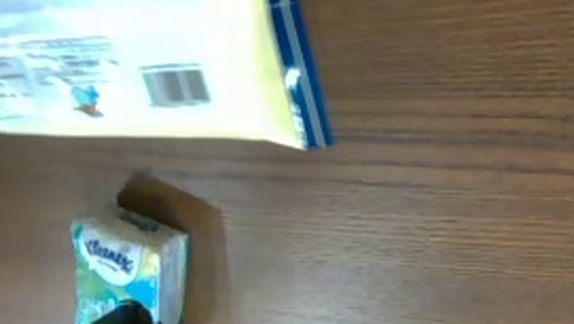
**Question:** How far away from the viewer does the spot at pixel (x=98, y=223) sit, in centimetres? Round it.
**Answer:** 36 centimetres

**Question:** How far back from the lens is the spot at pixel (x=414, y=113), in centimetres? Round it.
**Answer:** 25 centimetres

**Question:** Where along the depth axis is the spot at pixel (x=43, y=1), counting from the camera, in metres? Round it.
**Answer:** 0.29 metres

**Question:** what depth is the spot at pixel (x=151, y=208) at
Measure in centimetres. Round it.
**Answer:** 36 centimetres

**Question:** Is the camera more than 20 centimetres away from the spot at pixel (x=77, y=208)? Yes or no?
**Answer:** yes

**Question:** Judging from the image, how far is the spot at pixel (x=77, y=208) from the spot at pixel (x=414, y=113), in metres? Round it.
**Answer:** 0.22 metres

